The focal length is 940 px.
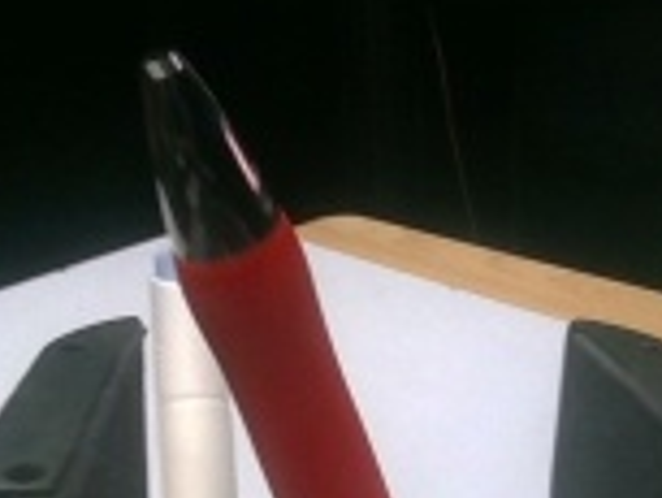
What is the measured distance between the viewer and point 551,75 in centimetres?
144.4

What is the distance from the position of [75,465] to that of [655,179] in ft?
4.97

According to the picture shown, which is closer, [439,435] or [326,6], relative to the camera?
[439,435]

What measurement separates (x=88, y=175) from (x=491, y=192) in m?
0.63

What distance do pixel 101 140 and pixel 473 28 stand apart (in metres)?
0.58

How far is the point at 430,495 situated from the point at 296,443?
0.24m

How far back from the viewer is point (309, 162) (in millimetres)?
1564

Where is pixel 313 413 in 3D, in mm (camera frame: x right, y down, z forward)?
(-2, 16, 88)

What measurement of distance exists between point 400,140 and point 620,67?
1.103ft

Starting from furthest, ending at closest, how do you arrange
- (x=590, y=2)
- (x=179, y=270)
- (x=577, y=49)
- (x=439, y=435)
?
(x=577, y=49), (x=590, y=2), (x=439, y=435), (x=179, y=270)

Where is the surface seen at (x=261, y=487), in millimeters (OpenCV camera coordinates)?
(-25, 84, 326)

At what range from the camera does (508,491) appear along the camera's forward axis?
315mm

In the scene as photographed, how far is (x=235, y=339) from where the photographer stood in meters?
0.08

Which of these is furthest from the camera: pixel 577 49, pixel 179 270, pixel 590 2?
pixel 577 49

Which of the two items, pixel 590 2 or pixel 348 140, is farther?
pixel 348 140

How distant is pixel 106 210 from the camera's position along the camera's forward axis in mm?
1341

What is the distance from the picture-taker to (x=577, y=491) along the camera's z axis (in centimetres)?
9.4

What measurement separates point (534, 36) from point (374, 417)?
1158mm

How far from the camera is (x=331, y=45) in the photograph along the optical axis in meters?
1.54

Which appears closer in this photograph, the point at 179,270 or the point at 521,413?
the point at 179,270

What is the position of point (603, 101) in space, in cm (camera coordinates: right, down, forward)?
(40.0, -21.5, 145.5)

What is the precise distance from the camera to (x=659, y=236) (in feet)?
4.96

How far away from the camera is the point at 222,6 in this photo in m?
1.42
